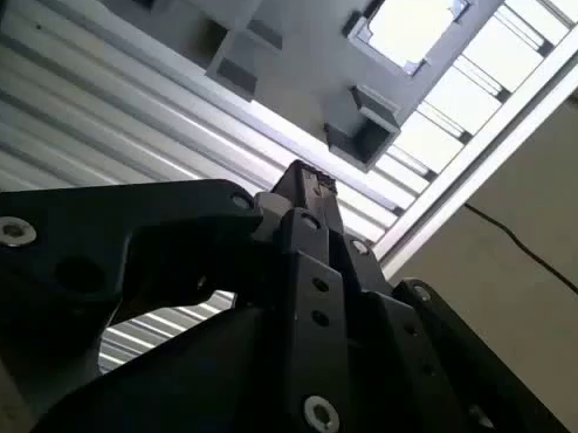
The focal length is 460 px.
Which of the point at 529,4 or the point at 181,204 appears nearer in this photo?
the point at 181,204

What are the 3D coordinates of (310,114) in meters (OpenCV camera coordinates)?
(0.016, -0.074, 0.334)

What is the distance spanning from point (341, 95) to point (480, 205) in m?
1.15

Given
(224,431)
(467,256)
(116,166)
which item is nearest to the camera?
(224,431)

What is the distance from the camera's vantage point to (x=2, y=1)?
0.920ft

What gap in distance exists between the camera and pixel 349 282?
109mm

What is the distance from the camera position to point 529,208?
1351 mm

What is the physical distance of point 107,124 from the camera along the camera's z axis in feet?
1.12

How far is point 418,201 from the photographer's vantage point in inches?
14.99

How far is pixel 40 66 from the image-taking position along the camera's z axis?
317 mm

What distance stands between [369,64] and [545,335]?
167.8cm

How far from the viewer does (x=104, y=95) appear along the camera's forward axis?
32.9cm

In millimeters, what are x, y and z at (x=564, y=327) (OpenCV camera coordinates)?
(973, 390, 1626)

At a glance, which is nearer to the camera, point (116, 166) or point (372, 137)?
point (372, 137)

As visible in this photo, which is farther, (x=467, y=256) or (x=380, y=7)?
(x=467, y=256)

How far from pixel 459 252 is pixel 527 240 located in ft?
0.67

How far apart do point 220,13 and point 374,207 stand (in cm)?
24.7

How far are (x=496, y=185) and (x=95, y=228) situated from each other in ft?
4.54

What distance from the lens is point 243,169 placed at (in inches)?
14.30

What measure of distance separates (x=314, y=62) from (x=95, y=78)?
15.4cm

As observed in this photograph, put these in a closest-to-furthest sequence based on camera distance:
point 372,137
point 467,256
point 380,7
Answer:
point 380,7 < point 372,137 < point 467,256

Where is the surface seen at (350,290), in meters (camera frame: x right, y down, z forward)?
(0.014, 0.017, 0.107)

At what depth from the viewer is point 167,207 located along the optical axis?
93 millimetres
